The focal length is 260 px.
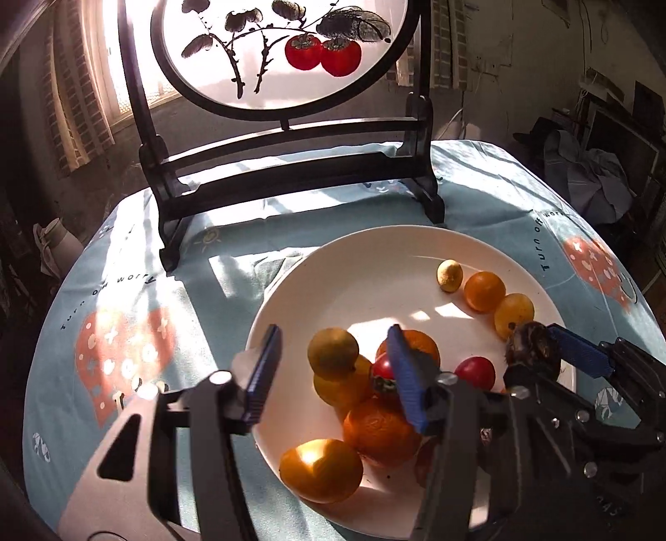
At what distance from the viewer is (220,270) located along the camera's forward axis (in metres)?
0.25

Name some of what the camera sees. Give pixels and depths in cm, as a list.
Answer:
- white plate (375, 258): 23.4 cm
- framed persimmon painting (287, 54): 19.9 cm
- dark round fruit (531, 343): 10.2 cm

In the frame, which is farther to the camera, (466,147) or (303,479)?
(466,147)

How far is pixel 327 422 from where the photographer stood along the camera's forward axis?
147mm

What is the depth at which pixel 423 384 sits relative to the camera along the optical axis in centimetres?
7.4

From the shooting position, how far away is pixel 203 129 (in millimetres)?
722

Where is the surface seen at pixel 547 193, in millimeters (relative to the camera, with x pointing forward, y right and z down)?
(320, 380, -125)

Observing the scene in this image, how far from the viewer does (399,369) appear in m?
0.10

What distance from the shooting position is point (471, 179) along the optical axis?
1.191 feet

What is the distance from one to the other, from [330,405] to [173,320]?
0.557 feet

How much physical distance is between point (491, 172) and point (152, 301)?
1.782ft

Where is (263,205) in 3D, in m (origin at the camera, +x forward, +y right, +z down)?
(0.349, -0.099, -0.084)

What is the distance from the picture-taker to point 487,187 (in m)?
0.34

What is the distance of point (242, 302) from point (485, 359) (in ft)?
0.68

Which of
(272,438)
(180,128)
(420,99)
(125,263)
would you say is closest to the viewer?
(272,438)

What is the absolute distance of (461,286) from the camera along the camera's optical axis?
219mm

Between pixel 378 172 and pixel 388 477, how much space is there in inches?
12.98

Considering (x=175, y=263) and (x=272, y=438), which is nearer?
(x=272, y=438)
